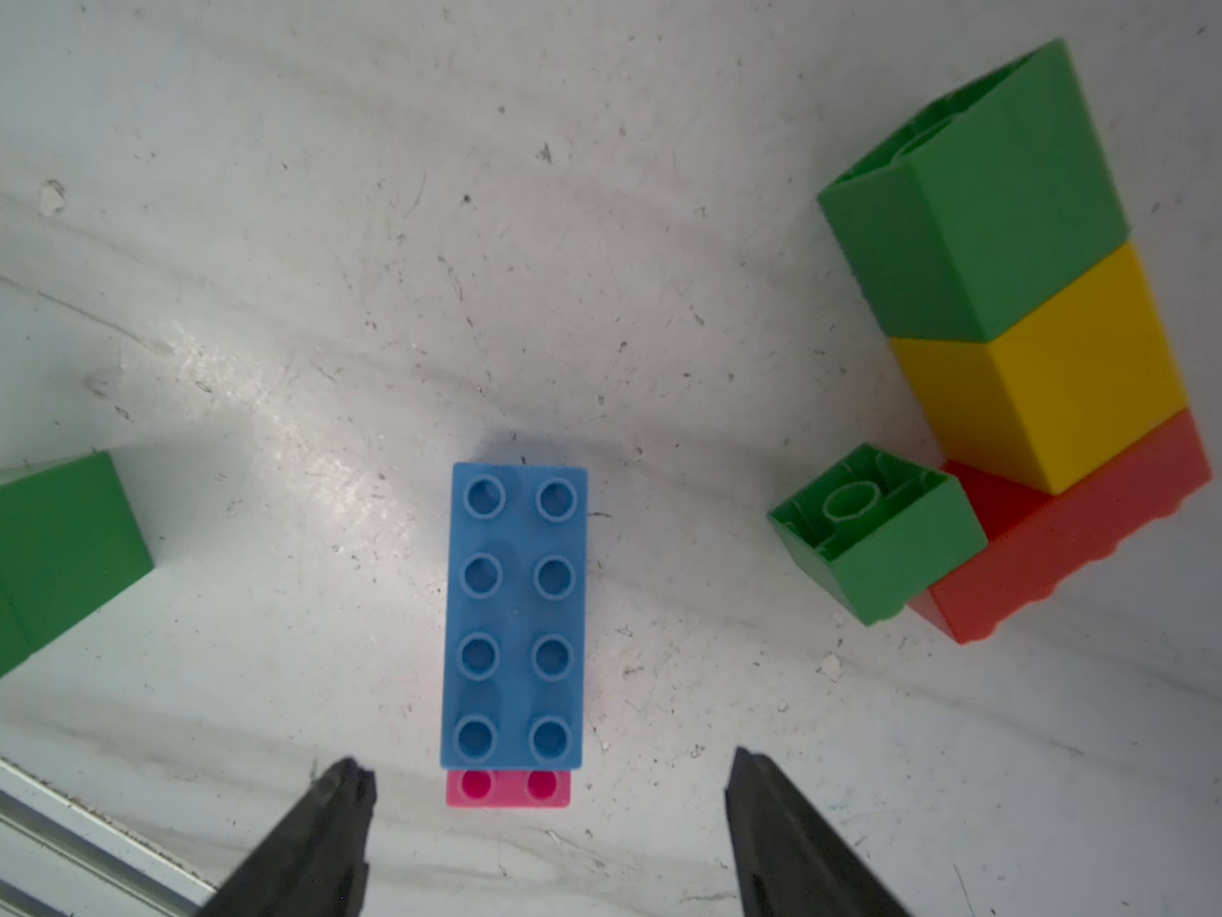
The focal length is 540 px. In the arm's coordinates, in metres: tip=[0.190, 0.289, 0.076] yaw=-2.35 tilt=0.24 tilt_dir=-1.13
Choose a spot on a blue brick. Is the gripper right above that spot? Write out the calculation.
Blue brick: pixel (513, 694)
Spot straight below the gripper: (542, 703)
Gap right in the picture ≈ -0.007 m
Gap up in the picture ≈ 0.001 m
Picture right, in the arm's axes = (cos(yaw), sin(yaw)) = (cos(-2.35), sin(-2.35)) = (-0.703, -0.711)
Picture up, in the arm's axes = (-sin(yaw), cos(yaw)) = (0.711, -0.703)
Move = gap right × picture right + gap up × picture up = -0.007 × (-0.703, -0.711) + 0.001 × (0.711, -0.703) = (0.006, 0.004) m
Target = tip + move = (0.190, 0.289) + (0.006, 0.004) = (0.196, 0.293) m
Length of the move = √(0.006² + 0.004²) = 0.007 m
Lined up (within 0.02 m)? 0.007 < 0.02, so yes
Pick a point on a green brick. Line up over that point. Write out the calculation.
Green brick: pixel (974, 212)
Spot straight below the gripper: (542, 703)
Gap right in the picture ≈ 0.082 m
Gap up in the picture ≈ 0.095 m
Picture right, in the arm's axes = (cos(yaw), sin(yaw)) = (cos(-2.35), sin(-2.35)) = (-0.703, -0.711)
Picture up, in the arm's axes = (-sin(yaw), cos(yaw)) = (0.711, -0.703)
Move = gap right × picture right + gap up × picture up = 0.082 × (-0.703, -0.711) + 0.095 × (0.711, -0.703) = (0.010, -0.125) m
Target = tip + move = (0.190, 0.289) + (0.010, -0.125) = (0.200, 0.164) m
Length of the move = √(0.010² + (-0.125)²) = 0.125 m
Lined up to begin with (within 0.02 m)? 0.125 ≥ 0.02, so no
